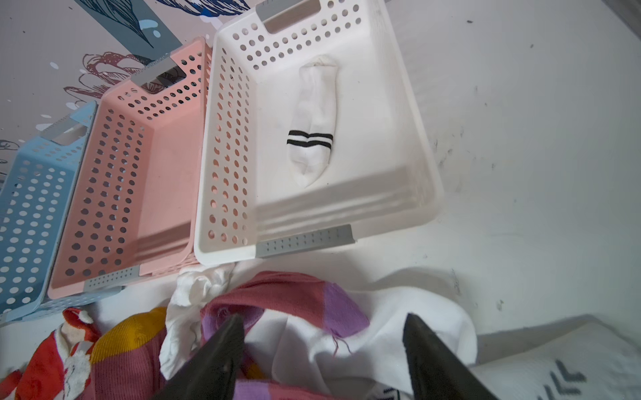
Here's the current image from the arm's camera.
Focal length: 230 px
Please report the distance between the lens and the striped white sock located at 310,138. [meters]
approx. 0.275 m
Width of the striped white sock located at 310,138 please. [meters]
approx. 0.056 m
